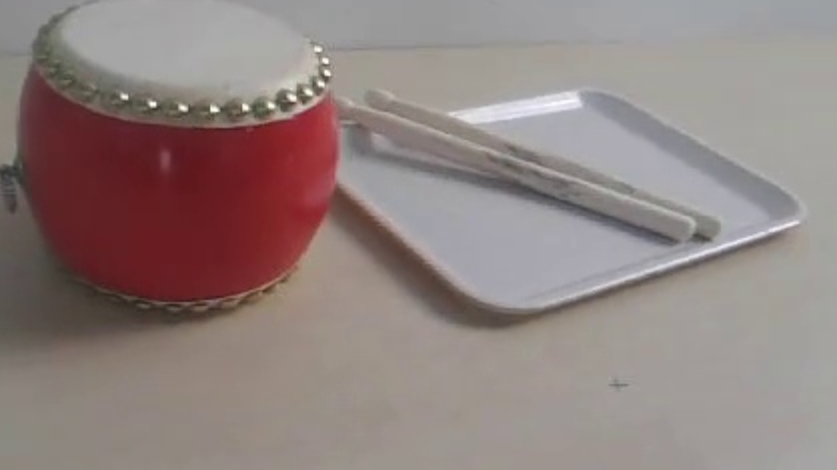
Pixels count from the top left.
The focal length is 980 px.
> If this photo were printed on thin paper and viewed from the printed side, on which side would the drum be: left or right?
Left.
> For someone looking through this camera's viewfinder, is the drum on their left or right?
Left.
